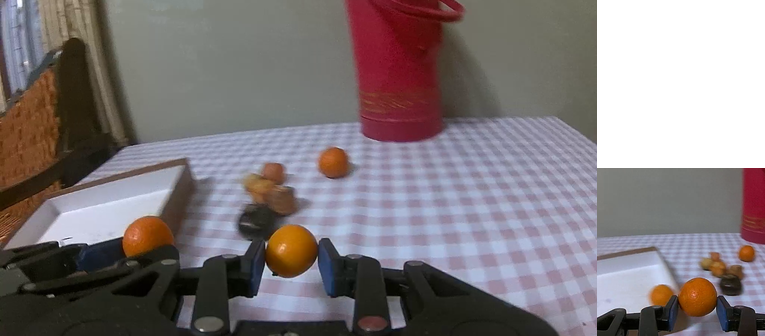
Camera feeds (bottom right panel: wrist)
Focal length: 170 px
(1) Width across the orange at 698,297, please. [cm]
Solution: 3.5 centimeters wide.
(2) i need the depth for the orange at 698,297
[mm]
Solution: Somewhere near 139 millimeters.
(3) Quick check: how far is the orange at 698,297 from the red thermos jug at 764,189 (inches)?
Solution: Somewhere around 16.4 inches.
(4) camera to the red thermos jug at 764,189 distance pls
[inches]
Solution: Depth: 16.8 inches.
